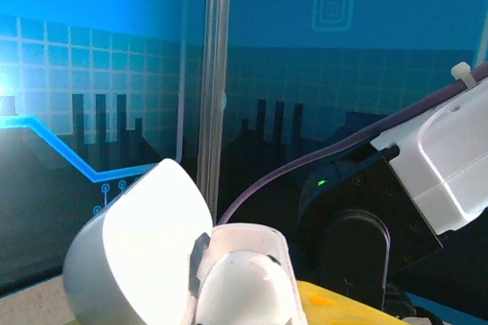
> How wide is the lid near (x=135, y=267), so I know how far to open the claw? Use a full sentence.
A gripper closing on the lid near (x=135, y=267) needs an opening of about 25 mm.
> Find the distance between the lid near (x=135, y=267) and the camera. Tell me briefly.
The scene depth at the lid near (x=135, y=267) is 61 mm.
